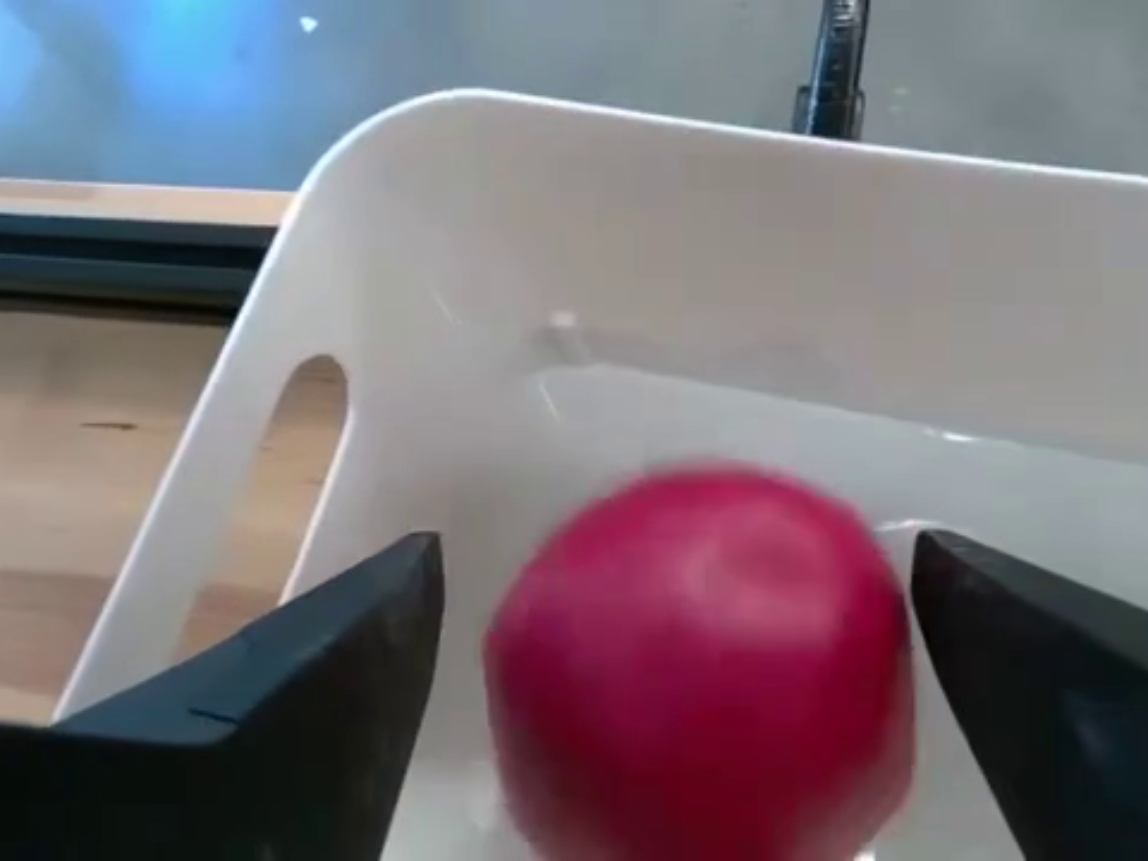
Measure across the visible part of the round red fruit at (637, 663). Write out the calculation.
True size ~ 5.7 cm
Opposite edges: (484, 663), (910, 663)
Apparent size = 910 - 484 = 426 px
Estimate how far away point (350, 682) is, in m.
0.077
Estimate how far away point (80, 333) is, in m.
0.214
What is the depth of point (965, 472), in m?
0.155
